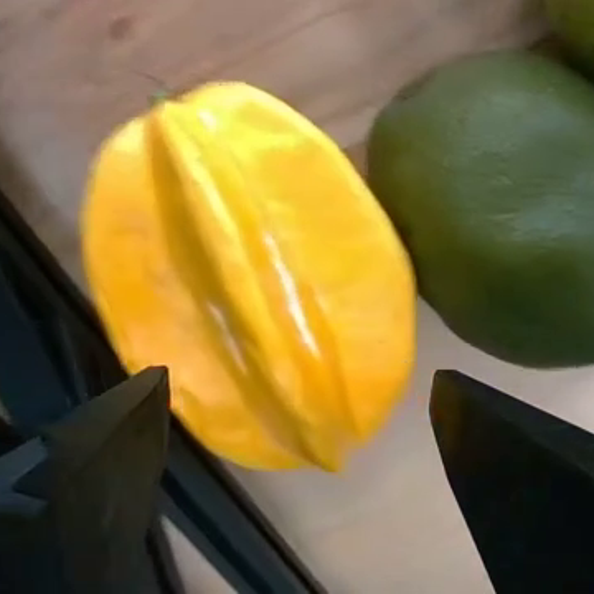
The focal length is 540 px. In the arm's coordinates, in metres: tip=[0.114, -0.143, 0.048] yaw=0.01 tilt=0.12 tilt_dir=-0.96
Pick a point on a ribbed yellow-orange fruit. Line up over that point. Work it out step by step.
Ribbed yellow-orange fruit: at (251, 271)
Spot straight below the gripper: (299, 343)
Gap right in the image ≈ -0.011 m
Gap up in the image ≈ 0.017 m
Image right, in the arm's axes = (cos(yaw), sin(yaw)) = (cos(0.01), sin(0.01)) = (1.000, 0.010)
Image up, in the arm's axes = (-sin(yaw), cos(yaw)) = (-0.010, 1.000)
Move = gap right × image right + gap up × image up = -0.011 × (1.000, 0.010) + 0.017 × (-0.010, 1.000) = (-0.011, 0.017) m
Goal = tip + move = (0.114, -0.143) + (-0.011, 0.017) = (0.103, -0.126) m
Length of the move = √((-0.011)² + 0.017²) = 0.02025 m
Already lined up (within 0.02 m)? 0.02025 ≥ 0.02, so no
